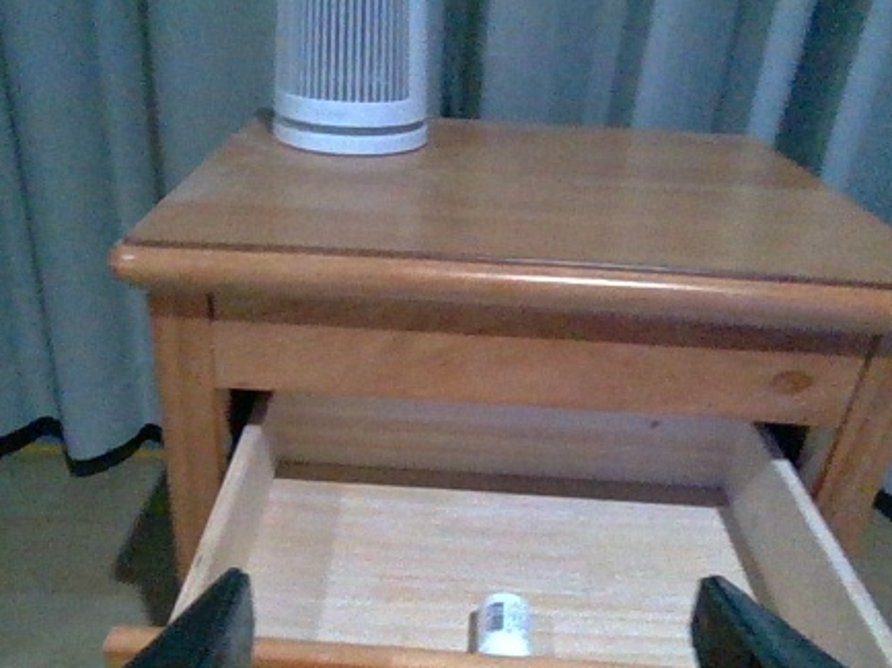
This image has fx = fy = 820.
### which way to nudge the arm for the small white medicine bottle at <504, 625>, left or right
right

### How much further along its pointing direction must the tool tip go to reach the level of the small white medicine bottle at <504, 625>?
25.0 centimeters

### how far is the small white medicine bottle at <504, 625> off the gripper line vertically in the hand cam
23.8 centimeters down

